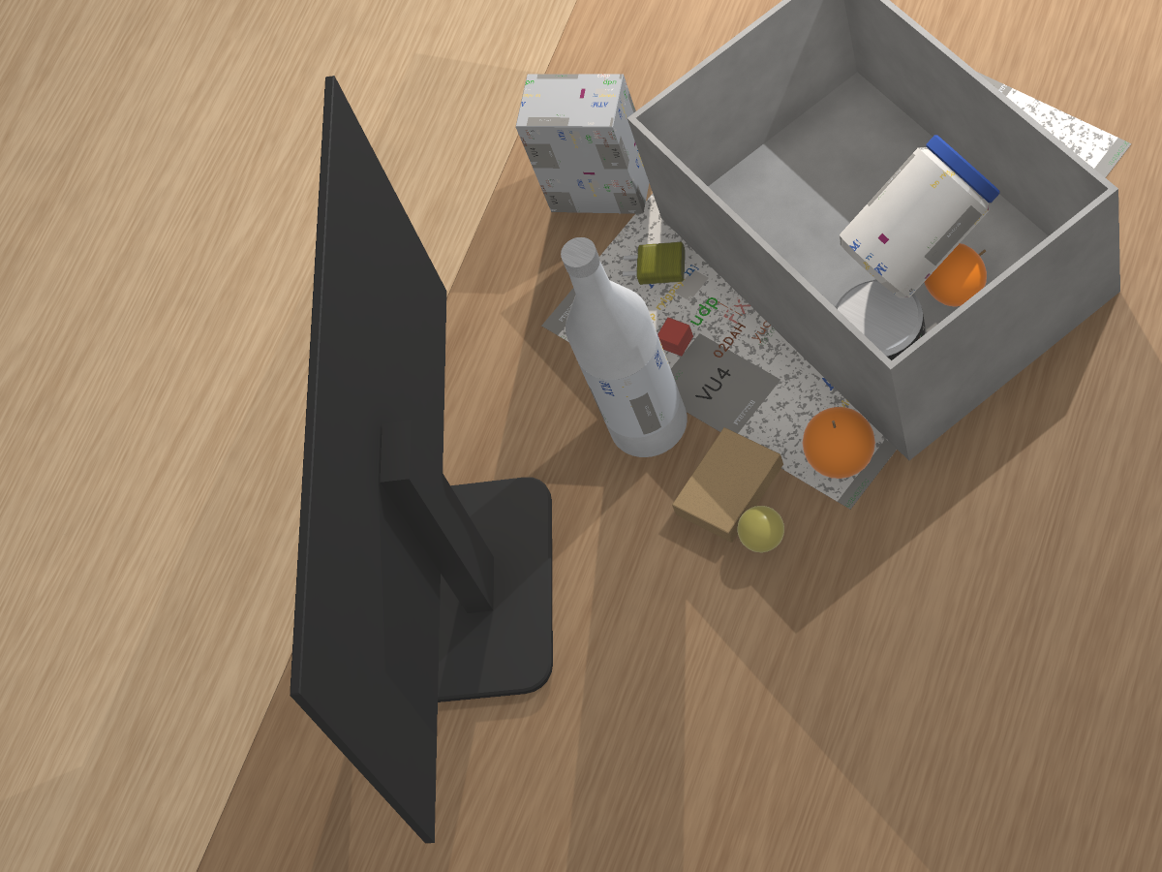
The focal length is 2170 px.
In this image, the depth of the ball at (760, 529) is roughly 1.96 meters.
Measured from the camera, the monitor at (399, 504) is 1.82 meters away.
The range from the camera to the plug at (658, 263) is 2.15 meters.
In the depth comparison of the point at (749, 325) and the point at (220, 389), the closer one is the point at (749, 325).
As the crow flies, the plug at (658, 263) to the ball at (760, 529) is 0.33 meters.
